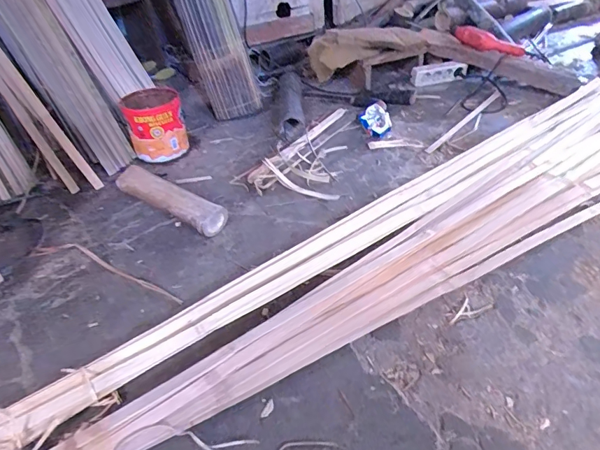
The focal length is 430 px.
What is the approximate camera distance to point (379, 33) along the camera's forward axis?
1476 mm

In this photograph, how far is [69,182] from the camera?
1135 millimetres

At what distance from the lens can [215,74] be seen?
1.32 meters

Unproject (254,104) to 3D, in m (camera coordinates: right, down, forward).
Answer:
(-0.146, -0.385, 1.371)

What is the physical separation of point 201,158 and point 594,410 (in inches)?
42.11

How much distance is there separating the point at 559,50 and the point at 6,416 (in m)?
2.03

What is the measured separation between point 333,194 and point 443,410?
55.0 centimetres

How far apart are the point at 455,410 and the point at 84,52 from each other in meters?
1.71

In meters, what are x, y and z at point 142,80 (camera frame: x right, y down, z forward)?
(-0.697, -0.638, 1.897)

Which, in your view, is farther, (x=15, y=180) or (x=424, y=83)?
(x=424, y=83)

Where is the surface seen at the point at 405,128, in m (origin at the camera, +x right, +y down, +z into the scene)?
(0.318, -0.293, 1.298)

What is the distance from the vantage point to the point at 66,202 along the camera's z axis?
1.10 meters

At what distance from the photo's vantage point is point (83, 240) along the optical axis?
961mm

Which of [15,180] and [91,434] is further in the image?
[15,180]

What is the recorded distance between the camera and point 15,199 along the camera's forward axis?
107.5 cm

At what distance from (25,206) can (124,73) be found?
0.96m

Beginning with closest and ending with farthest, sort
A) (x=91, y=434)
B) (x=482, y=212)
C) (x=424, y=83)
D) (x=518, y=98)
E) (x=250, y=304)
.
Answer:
(x=91, y=434) → (x=250, y=304) → (x=482, y=212) → (x=518, y=98) → (x=424, y=83)

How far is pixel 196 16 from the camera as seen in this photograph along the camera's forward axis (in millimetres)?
1198

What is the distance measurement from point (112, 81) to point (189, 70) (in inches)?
13.04

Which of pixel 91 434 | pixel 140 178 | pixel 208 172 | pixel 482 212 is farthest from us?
pixel 208 172

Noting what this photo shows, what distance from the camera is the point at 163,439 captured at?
0.59 meters

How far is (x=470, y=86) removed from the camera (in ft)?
4.89

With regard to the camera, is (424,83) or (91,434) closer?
(91,434)
